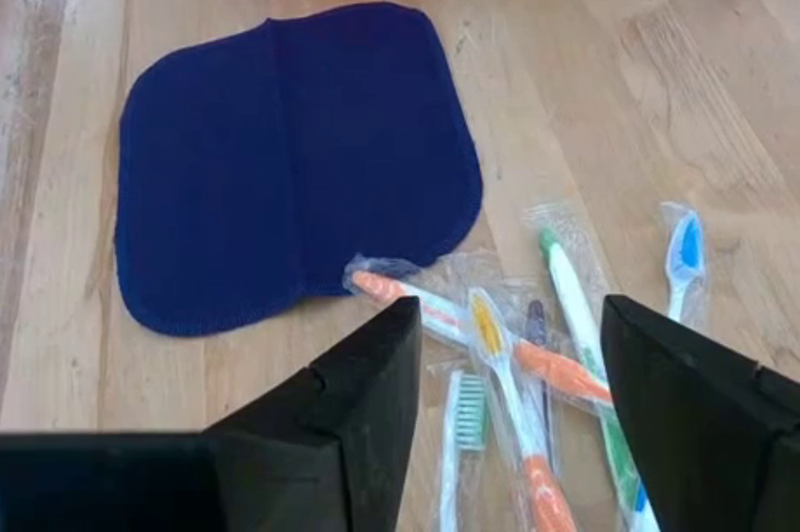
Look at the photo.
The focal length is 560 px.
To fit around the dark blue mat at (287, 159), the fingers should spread 19.0 cm.
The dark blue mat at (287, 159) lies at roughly 29.6 cm from the camera.
